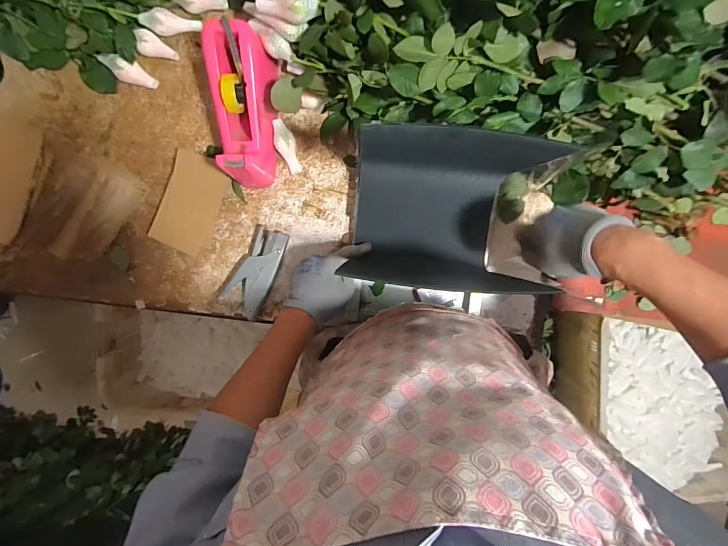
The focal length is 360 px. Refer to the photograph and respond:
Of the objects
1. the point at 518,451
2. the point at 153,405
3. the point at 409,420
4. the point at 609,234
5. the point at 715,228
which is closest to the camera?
the point at 518,451

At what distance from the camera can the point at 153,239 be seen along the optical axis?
584 mm

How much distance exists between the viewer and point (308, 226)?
1.961 ft

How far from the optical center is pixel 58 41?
0.534 m

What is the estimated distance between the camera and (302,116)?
22.47 inches

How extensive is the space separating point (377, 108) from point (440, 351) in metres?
0.368

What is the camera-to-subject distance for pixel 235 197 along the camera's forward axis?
58.8 cm

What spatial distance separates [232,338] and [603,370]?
1194 millimetres

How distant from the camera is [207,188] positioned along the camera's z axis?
1.899 feet

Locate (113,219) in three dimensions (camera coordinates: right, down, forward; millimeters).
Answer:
(-385, -83, 557)

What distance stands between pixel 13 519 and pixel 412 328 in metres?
1.486

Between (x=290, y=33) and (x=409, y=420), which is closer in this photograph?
(x=409, y=420)

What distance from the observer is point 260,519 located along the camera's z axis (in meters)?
0.202

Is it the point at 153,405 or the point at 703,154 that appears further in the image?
the point at 153,405

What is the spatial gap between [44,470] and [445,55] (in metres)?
1.559

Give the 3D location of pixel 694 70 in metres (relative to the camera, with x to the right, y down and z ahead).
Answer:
(0.384, -0.235, 0.421)

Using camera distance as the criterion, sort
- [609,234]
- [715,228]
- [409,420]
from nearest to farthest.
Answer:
1. [409,420]
2. [609,234]
3. [715,228]

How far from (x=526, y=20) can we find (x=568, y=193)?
208 millimetres

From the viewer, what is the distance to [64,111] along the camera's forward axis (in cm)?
56.4

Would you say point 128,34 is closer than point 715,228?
Yes

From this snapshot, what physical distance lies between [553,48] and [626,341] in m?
1.110

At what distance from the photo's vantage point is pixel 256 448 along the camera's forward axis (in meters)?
0.253

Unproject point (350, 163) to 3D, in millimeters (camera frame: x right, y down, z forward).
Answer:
(-22, -177, 585)
